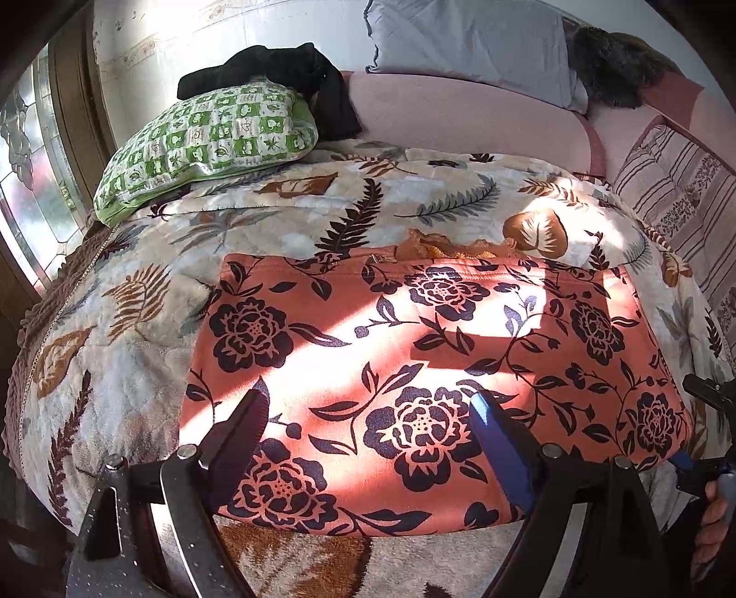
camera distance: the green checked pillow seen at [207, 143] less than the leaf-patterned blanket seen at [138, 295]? No
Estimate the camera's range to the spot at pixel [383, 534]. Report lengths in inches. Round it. 5 in
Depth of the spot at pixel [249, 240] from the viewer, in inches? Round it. 14 in
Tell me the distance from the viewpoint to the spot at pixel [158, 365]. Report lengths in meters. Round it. 0.21 m
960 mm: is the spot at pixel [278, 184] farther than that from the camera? No
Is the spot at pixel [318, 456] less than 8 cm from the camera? No
